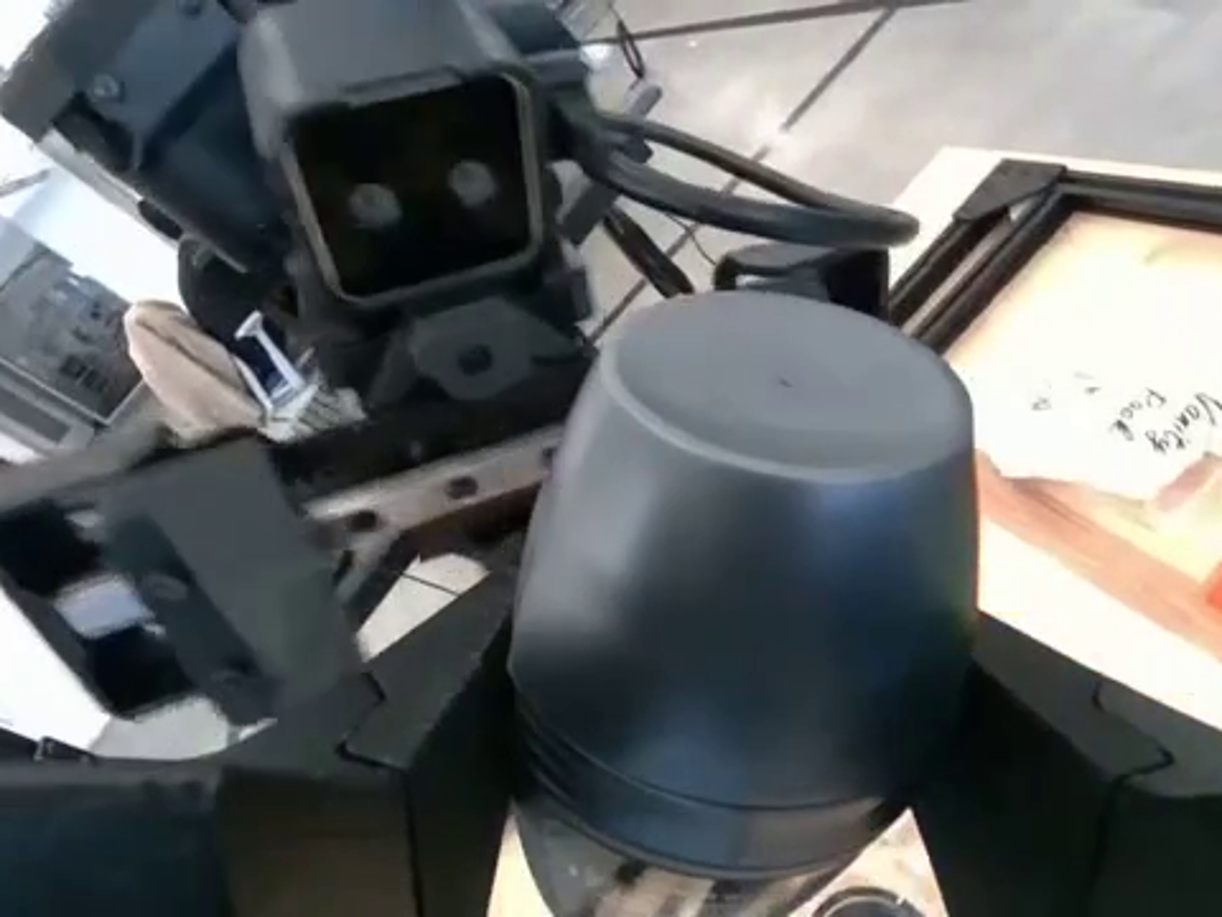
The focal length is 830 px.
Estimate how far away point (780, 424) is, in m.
0.073
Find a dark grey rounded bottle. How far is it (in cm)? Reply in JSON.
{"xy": [744, 620], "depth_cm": 7.2}
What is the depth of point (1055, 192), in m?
0.588
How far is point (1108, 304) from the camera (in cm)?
52.3
